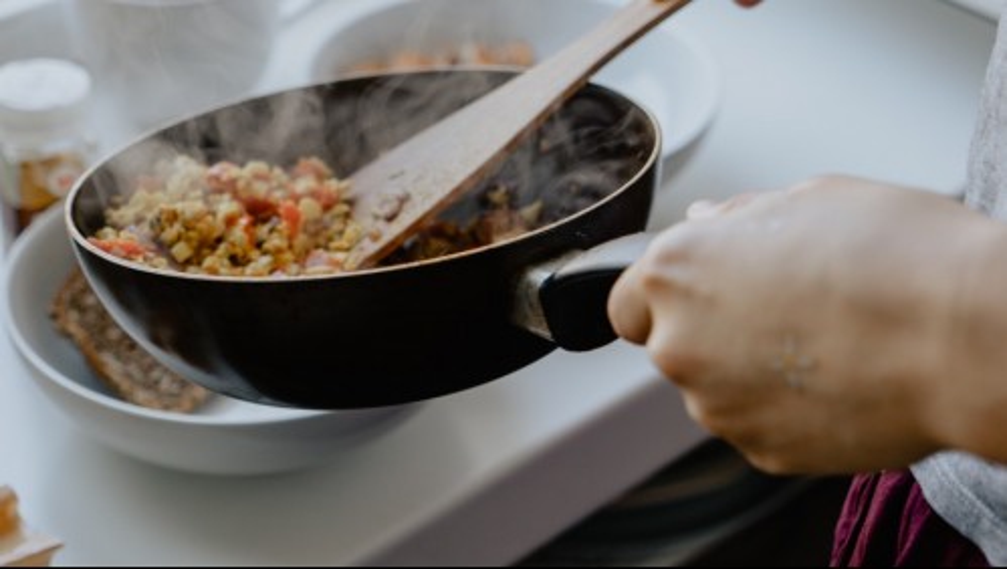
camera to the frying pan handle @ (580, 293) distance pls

approx. 67 cm

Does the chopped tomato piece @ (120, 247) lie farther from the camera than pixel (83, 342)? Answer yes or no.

no

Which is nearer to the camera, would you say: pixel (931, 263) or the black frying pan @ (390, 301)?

pixel (931, 263)

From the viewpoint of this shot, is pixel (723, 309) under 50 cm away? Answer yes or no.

no

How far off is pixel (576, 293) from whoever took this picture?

approx. 68 cm

